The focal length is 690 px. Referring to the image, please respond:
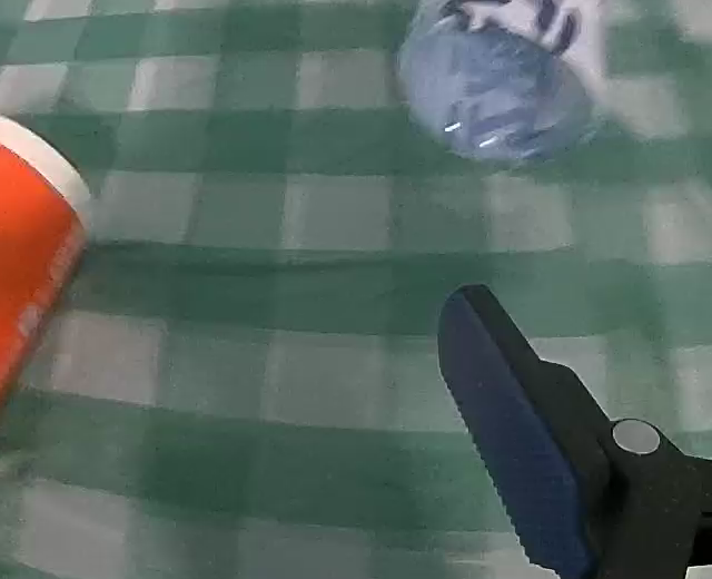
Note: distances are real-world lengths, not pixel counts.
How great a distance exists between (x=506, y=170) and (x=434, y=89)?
3.9cm

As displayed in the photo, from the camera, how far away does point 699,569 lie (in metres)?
0.175

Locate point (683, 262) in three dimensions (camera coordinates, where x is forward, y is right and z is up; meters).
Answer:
(0.218, 0.113, 0.003)

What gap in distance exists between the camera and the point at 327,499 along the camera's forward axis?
194 mm

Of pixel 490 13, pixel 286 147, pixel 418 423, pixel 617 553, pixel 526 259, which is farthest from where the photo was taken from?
pixel 286 147

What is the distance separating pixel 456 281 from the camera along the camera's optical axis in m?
0.222

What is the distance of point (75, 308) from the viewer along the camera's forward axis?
0.727 ft

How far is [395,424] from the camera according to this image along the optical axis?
203mm

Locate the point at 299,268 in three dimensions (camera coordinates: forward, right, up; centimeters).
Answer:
(22.6, -1.8, 0.7)

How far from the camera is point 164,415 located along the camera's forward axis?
205 mm

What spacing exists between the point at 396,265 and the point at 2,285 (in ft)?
0.399

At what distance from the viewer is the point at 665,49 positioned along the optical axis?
0.846ft

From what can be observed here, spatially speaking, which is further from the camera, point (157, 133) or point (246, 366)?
point (157, 133)

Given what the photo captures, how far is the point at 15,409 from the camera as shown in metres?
0.206

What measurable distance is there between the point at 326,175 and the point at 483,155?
0.057m

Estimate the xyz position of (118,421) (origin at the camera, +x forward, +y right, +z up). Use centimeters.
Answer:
(20.4, -7.1, -4.4)

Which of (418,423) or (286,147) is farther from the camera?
(286,147)

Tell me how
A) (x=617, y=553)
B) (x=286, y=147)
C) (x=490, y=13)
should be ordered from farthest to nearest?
(x=286, y=147) > (x=490, y=13) > (x=617, y=553)

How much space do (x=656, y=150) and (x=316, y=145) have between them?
5.08 inches

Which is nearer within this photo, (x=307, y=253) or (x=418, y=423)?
(x=418, y=423)

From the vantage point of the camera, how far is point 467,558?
0.604ft

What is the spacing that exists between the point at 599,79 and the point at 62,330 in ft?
0.622

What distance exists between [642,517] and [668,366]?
5.82 inches
